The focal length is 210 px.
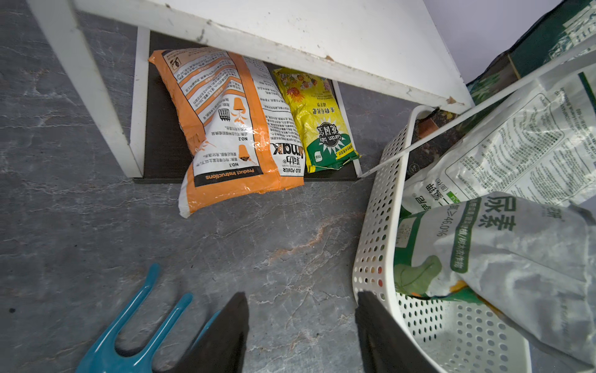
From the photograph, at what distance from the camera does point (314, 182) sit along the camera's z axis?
0.304 m

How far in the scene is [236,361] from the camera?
81 millimetres

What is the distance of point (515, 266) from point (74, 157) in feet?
1.208

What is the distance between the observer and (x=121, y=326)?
16.7 cm

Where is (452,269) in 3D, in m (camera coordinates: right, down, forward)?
(0.126, 0.066, 0.173)

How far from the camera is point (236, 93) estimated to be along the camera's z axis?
194 mm

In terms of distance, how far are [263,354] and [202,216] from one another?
143 mm

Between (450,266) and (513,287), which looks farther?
(450,266)

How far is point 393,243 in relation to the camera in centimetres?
21.2

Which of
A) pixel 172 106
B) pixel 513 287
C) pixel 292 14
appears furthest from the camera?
pixel 172 106

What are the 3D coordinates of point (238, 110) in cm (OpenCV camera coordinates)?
(-5.7, -6.3, 19.3)

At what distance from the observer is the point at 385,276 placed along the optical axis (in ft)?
0.653

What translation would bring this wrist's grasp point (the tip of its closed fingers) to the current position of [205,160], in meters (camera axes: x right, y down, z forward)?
(-0.077, -0.068, 0.073)

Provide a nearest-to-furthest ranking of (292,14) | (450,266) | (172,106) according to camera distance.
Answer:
(292,14)
(450,266)
(172,106)

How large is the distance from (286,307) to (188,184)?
0.160 meters

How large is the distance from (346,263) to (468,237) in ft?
0.476

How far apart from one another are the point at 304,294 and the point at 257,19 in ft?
0.797

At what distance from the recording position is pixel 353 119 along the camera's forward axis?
1.277 ft

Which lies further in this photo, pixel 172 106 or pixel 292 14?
pixel 172 106

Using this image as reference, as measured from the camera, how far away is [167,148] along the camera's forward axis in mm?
220

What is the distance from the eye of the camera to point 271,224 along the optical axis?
25.4 centimetres

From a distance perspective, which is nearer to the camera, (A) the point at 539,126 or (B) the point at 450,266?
(B) the point at 450,266

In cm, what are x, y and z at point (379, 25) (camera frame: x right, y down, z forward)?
(6.2, -11.6, 16.5)

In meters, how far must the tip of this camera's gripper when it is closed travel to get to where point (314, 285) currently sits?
0.170

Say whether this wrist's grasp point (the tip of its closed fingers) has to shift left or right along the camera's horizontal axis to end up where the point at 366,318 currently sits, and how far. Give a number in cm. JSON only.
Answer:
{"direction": "right", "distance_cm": 2.6}

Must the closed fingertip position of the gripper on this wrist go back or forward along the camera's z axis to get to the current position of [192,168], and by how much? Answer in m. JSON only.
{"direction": "forward", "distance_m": 0.072}

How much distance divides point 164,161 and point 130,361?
15.9cm
